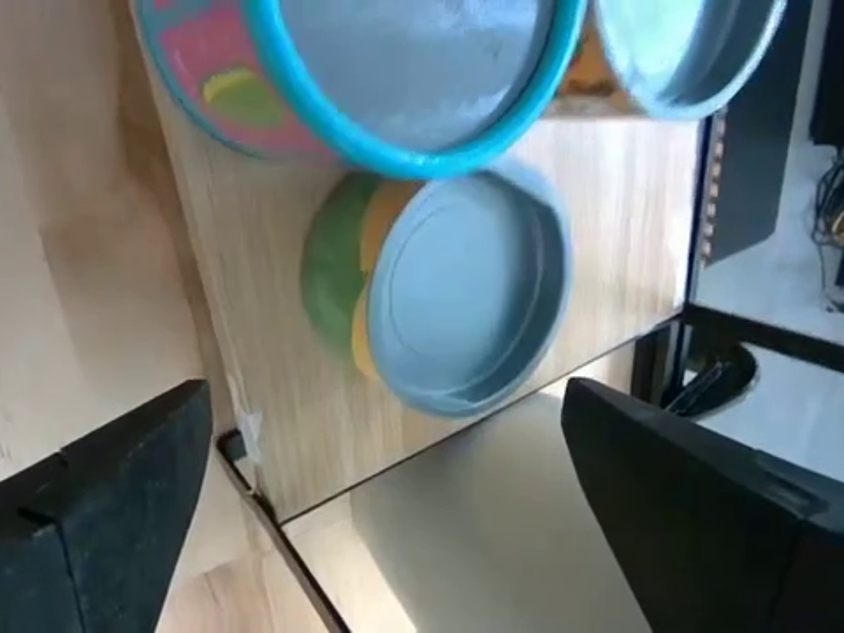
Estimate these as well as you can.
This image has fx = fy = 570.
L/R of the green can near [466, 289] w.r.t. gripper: right
